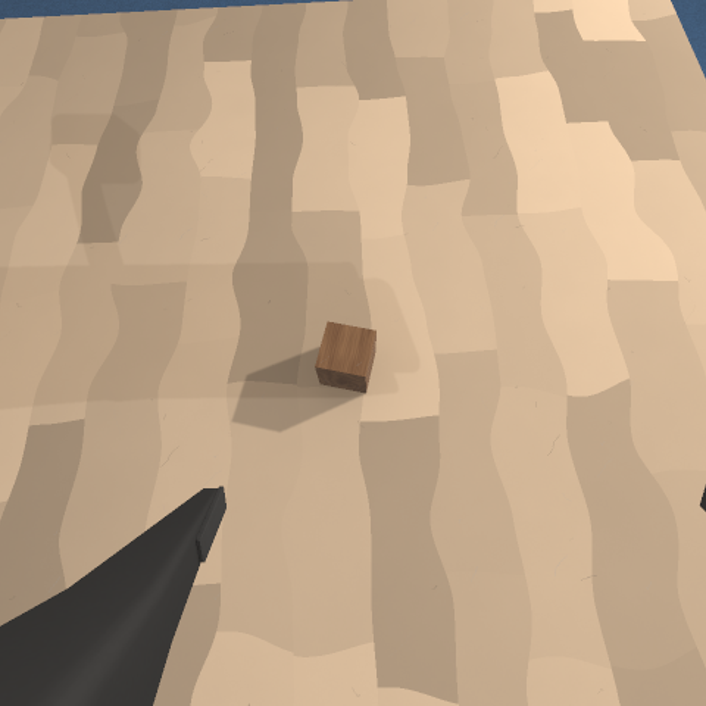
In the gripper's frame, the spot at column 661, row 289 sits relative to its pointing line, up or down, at 12 mm up.
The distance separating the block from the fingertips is 106 mm.
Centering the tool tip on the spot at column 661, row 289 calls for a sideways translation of 124 mm right.
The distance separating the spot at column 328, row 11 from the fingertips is 347 mm.
